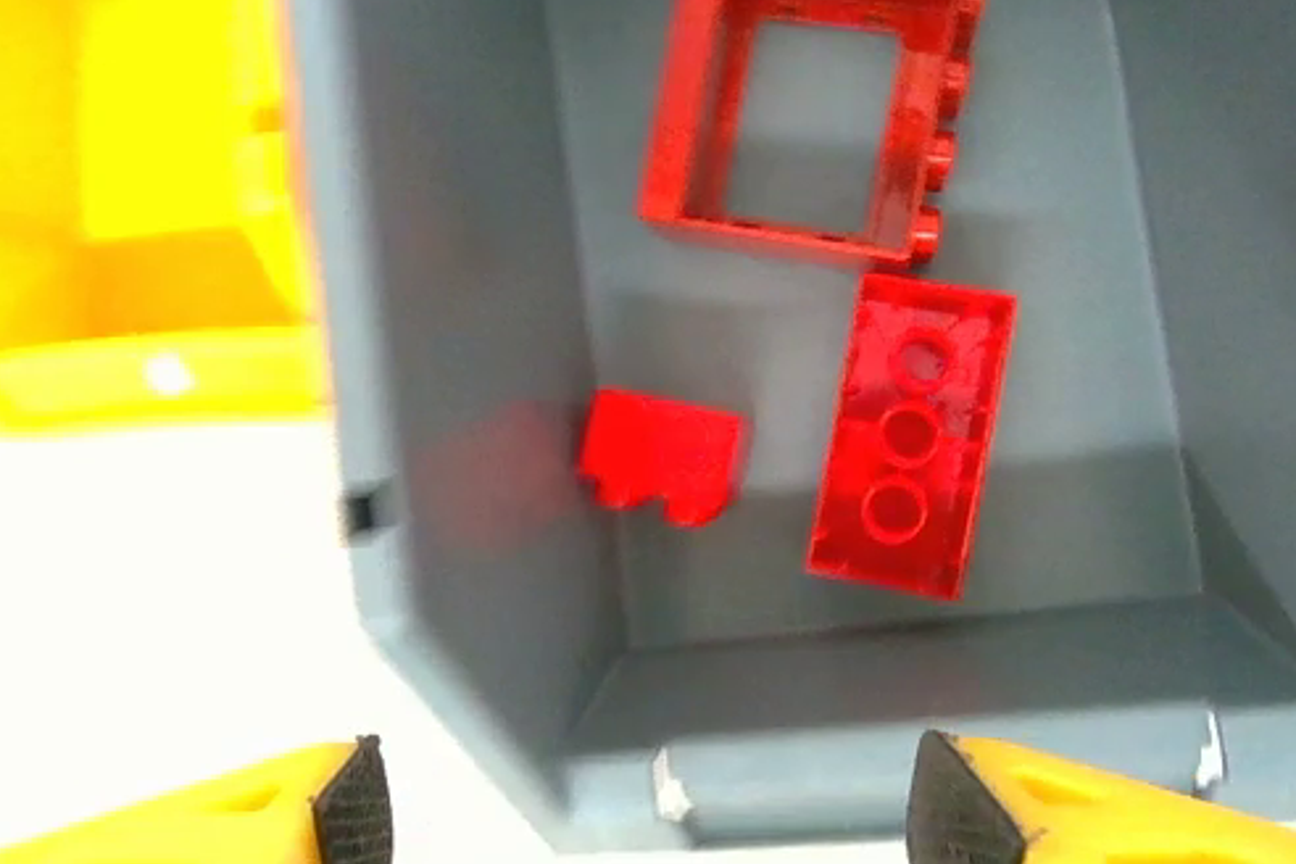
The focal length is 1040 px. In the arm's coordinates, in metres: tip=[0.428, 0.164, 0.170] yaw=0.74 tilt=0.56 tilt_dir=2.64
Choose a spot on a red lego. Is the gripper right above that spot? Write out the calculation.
Red lego: at (925, 341)
Going straight down, the gripper lands at: (779, 597)
Gap right in the image ≈ 0.034 m
Gap up in the image ≈ 0.057 m
Image right, in the arm's axes = (cos(yaw), sin(yaw)) = (cos(0.74), sin(0.74)) = (0.738, 0.674)
Image up, in the arm's axes = (-sin(yaw), cos(yaw)) = (-0.674, 0.738)
Move = gap right × image right + gap up × image up = 0.034 × (0.738, 0.674) + 0.057 × (-0.674, 0.738) = (-0.013, 0.065) m
Target = tip + move = (0.428, 0.164) + (-0.013, 0.065) = (0.415, 0.229) m
Length of the move = √((-0.013)² + 0.065²) = 0.066 m
Lined up (within 0.02 m)? 0.066 ≥ 0.02, so no
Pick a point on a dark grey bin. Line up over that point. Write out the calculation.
Dark grey bin: at (1218, 177)
Going straight down, the gripper lands at: (779, 597)
Gap right in the image ≈ 0.083 m
Gap up in the image ≈ 0.080 m
Image right, in the arm's axes = (cos(yaw), sin(yaw)) = (cos(0.74), sin(0.74)) = (0.738, 0.674)
Image up, in the arm's axes = (-sin(yaw), cos(yaw)) = (-0.674, 0.738)
Move = gap right × image right + gap up × image up = 0.083 × (0.738, 0.674) + 0.080 × (-0.674, 0.738) = (0.007, 0.115) m
Target = tip + move = (0.428, 0.164) + (0.007, 0.115) = (0.435, 0.279) m
Length of the move = √(0.007² + 0.115²) = 0.115 m
Already lined up (within 0.02 m)? 0.115 ≥ 0.02, so no
